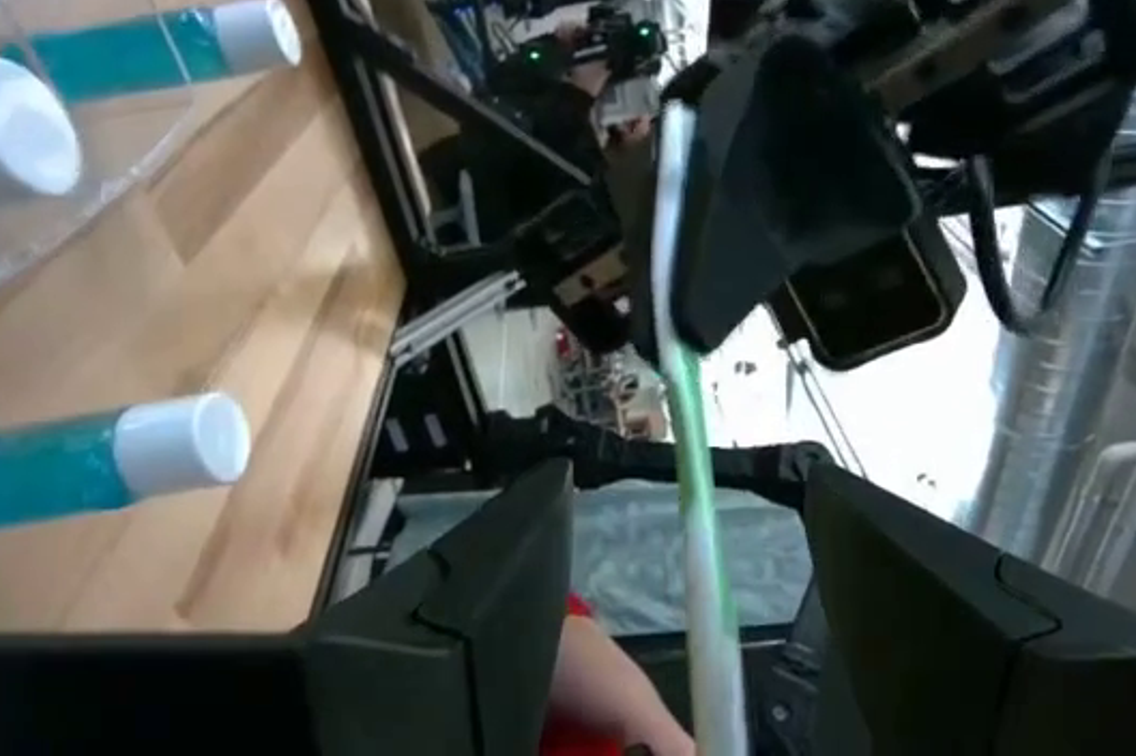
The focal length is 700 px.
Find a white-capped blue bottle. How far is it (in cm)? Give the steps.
Position in the image: (41, 473)
Edges: (77, 420), (94, 509)
Size in the image = √((94 − 77)² + (509 − 420)²) = 91 px
True size ≈ 2.4 cm
Distance from the camera = focal length × true size / size in the image = 700 × 2.4 / 91 = 18.5 cm
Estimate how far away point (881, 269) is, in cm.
22.4
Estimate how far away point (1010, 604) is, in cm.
6.2
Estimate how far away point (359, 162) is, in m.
0.66
